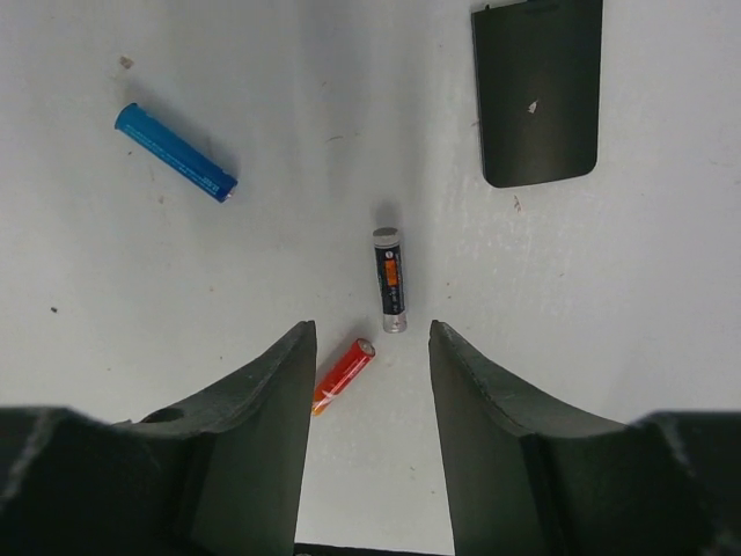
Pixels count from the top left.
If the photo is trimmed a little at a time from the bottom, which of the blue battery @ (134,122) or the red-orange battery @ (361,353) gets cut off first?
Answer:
the red-orange battery
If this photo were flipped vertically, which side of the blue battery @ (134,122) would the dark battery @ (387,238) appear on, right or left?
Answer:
right
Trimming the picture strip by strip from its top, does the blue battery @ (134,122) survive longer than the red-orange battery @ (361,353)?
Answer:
no
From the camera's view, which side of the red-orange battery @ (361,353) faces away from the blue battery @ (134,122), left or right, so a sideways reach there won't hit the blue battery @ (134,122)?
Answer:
right
